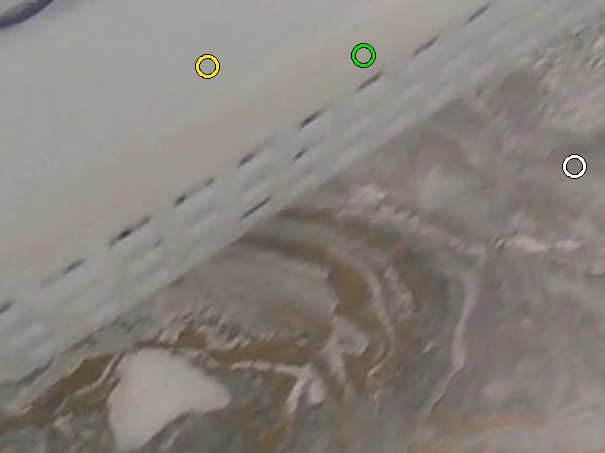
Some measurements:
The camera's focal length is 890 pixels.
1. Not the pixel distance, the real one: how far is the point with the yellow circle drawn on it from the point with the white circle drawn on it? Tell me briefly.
Roughly 129 millimeters.
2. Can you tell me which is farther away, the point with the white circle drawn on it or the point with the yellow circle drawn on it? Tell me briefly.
The point with the white circle drawn on it is the farther one.
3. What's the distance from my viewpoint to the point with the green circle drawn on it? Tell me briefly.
I'd estimate 73 millimeters.
